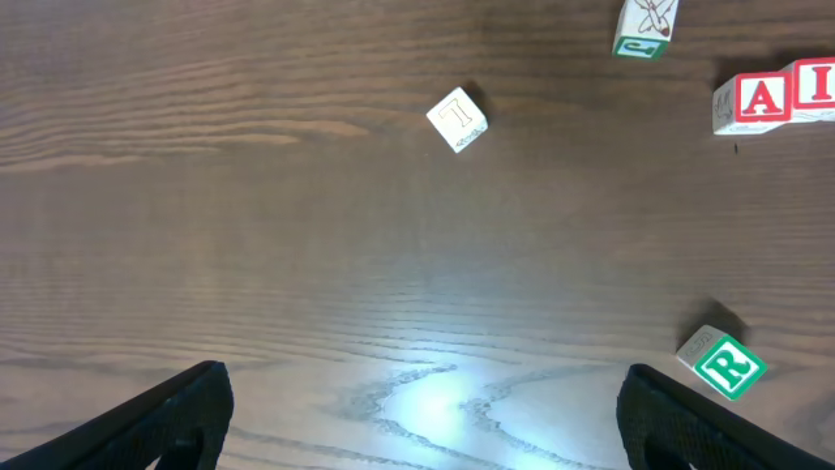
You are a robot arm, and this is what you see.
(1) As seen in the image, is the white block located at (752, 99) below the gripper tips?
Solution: no
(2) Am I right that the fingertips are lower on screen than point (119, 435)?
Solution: no
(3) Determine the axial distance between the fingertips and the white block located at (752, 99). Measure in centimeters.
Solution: 18.8 cm
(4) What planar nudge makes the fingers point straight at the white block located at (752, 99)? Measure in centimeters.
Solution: 19.7 cm right and 3.5 cm up
